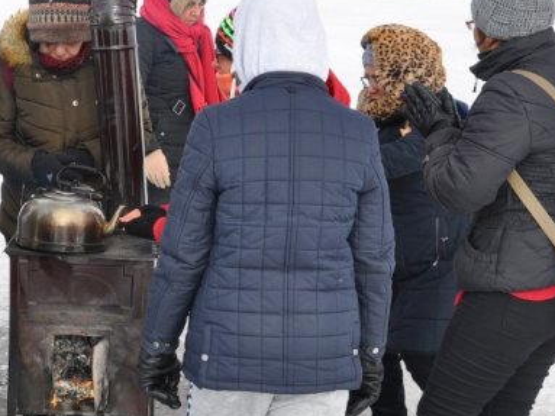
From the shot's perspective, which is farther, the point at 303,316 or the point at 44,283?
the point at 44,283

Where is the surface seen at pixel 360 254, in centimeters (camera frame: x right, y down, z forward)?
(23, 13, 296)

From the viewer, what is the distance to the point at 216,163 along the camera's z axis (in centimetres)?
278

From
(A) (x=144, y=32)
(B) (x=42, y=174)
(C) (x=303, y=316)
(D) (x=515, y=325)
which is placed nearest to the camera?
(C) (x=303, y=316)

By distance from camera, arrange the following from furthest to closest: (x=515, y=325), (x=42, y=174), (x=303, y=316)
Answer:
1. (x=42, y=174)
2. (x=515, y=325)
3. (x=303, y=316)

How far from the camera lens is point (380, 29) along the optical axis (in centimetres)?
420

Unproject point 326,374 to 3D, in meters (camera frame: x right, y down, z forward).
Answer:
(0.13, 0.45, 2.86)

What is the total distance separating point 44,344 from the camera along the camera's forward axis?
3.91 metres

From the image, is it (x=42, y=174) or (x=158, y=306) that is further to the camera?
(x=42, y=174)

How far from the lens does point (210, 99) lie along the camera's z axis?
5.39 m

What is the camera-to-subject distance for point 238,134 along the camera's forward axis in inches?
110

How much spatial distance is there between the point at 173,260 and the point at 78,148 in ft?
5.91

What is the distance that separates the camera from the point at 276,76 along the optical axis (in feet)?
9.36

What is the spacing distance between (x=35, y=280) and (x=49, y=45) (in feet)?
3.54

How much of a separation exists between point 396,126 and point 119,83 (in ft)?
3.76

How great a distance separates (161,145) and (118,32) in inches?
41.0

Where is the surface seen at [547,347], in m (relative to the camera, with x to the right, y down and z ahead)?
(0.87, 0.45, 3.54)

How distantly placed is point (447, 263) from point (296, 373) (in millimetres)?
1632

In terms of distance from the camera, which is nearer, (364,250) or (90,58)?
(364,250)

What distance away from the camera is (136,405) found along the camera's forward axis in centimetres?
397

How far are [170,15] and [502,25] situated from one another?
2.24 metres

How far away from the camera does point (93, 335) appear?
12.9 feet

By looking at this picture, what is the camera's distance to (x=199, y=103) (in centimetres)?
528
